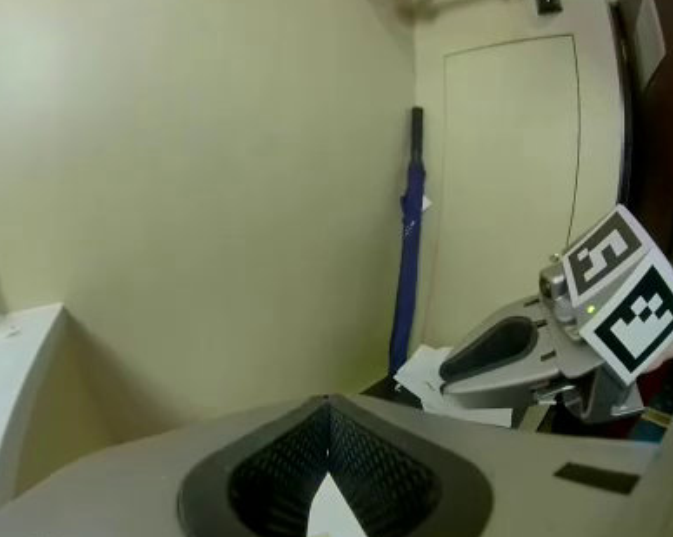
Compare the spot at 423,47 with the spot at 124,79: which one is closer to the camera? -> The spot at 124,79
depth of the spot at 571,271
Roughly is fine. -> 16 centimeters
Tell me the distance from the camera to the spot at 218,437. Roughly is fine. -> 7 centimeters
From the viewpoint of this shot, is the spot at 293,235 under 100 centimeters away? -> Yep
